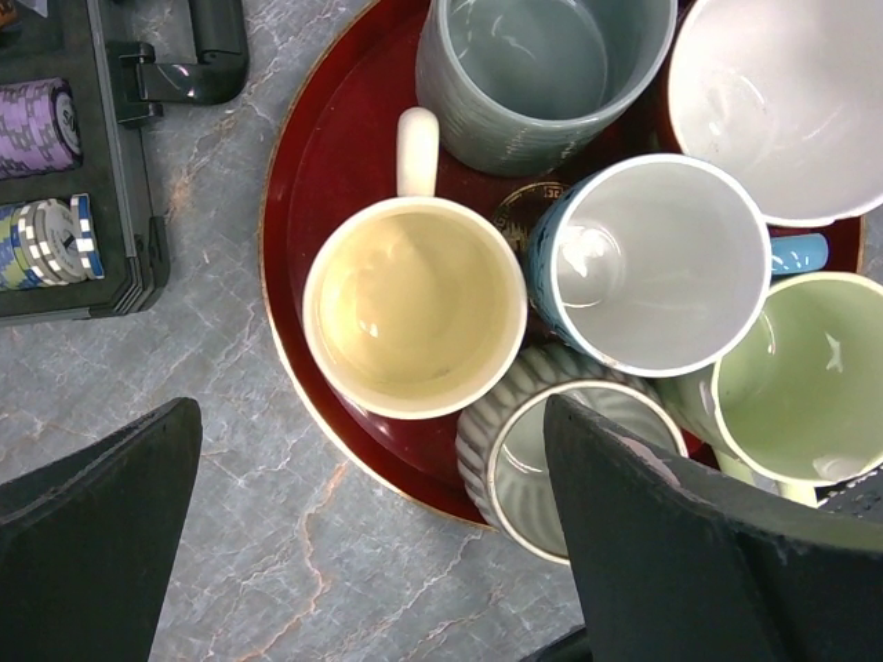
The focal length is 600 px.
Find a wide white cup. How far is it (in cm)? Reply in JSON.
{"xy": [413, 297], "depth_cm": 32.1}
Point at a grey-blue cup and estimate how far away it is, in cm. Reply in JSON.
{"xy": [536, 68], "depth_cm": 30.6}
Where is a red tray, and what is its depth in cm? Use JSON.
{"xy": [331, 171], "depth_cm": 31.7}
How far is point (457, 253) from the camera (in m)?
0.283
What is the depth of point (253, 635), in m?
0.352
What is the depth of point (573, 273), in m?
0.313
